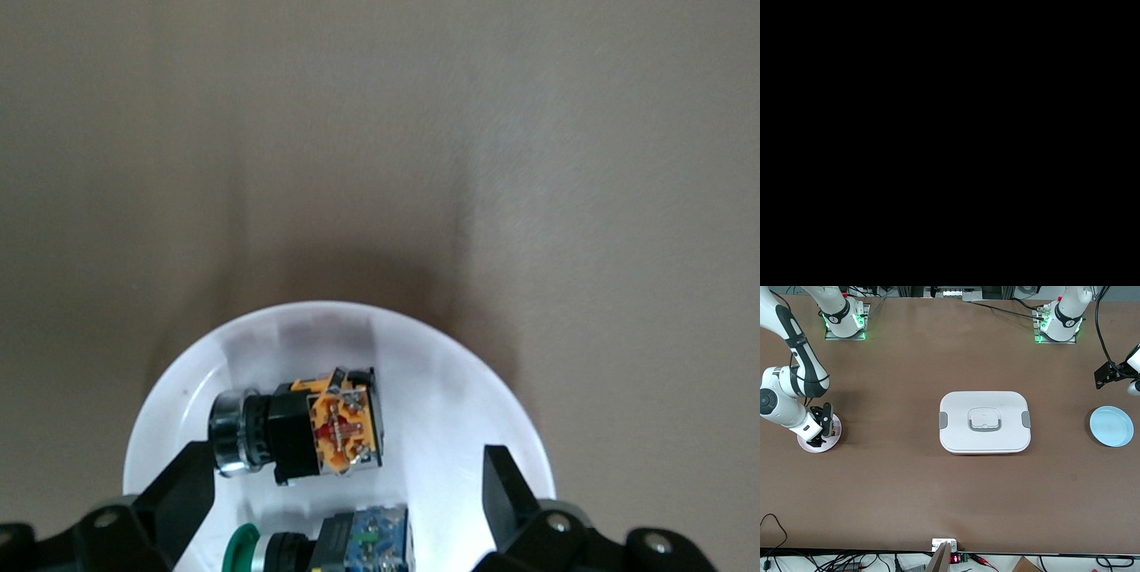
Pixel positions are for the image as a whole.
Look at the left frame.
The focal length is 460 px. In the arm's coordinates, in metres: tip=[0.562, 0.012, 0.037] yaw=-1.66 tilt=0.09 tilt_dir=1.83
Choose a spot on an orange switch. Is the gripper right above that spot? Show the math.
Orange switch: at (302, 426)
Going straight down, the gripper lands at: (356, 440)
Offset right in the image ≈ -0.021 m
Offset up in the image ≈ 0.006 m
Image right, in the arm's axes = (cos(yaw), sin(yaw)) = (cos(-1.66), sin(-1.66)) = (-0.089, -0.996)
Image up, in the arm's axes = (-sin(yaw), cos(yaw)) = (0.996, -0.089)
Move = offset right * image right + offset up * image up = -0.021 * (-0.089, -0.996) + 0.006 * (0.996, -0.089) = (0.008, 0.020) m
Target = tip + move = (0.562, 0.012) + (0.008, 0.020) = (0.570, 0.032) m
Distance to move = sqrt(0.008^2 + 0.020^2) = 0.022 m
Lined up (within 0.02 m)? 0.022 >= 0.02, so no
